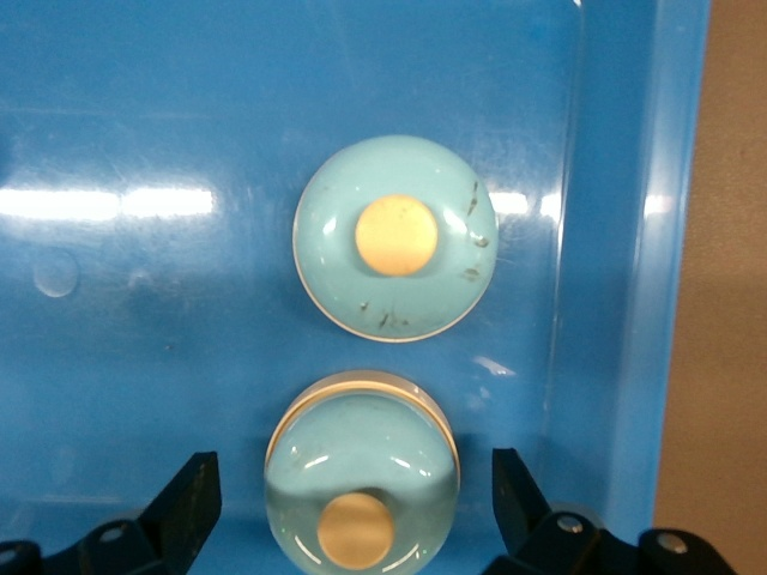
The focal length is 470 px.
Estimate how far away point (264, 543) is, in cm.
16.5
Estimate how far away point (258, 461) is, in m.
0.163
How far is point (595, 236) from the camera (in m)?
0.142
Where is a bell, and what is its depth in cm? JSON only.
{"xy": [396, 237], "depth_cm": 11.3}
